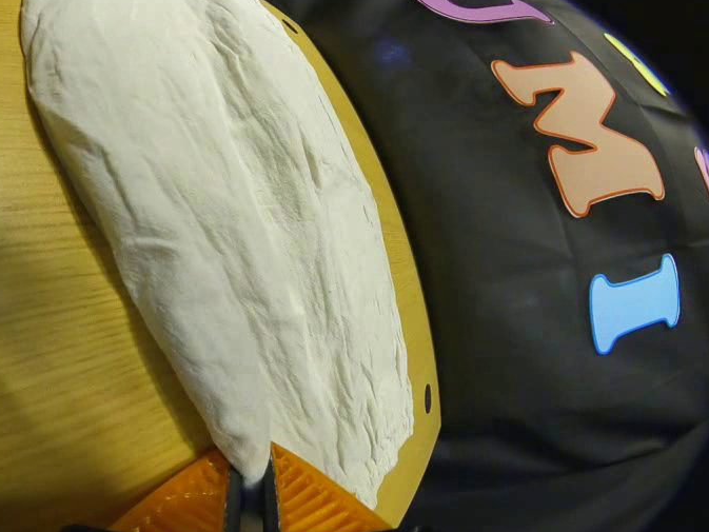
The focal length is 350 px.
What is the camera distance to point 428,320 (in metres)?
0.72

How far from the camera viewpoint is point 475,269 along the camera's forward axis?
2.212ft

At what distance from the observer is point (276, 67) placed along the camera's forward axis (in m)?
0.25

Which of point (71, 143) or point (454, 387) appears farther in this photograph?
point (454, 387)

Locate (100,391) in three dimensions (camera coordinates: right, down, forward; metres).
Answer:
(-0.078, 0.045, 0.077)

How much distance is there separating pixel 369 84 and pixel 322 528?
823 mm

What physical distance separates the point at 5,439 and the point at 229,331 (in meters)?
0.10

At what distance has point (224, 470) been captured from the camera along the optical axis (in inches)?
3.75

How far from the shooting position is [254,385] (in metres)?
0.13

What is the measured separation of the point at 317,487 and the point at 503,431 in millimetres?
769

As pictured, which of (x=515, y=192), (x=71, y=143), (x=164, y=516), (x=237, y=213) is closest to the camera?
(x=164, y=516)

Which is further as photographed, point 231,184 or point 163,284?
point 231,184

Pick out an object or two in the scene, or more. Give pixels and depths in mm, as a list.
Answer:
- trousers (218, 203): 146 mm

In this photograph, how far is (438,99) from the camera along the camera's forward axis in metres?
0.63

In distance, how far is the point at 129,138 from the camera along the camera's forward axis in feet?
0.34

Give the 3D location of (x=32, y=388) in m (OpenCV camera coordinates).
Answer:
(-0.087, 0.038, 0.056)

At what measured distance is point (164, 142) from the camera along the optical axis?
12.3cm

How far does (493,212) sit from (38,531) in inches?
29.36
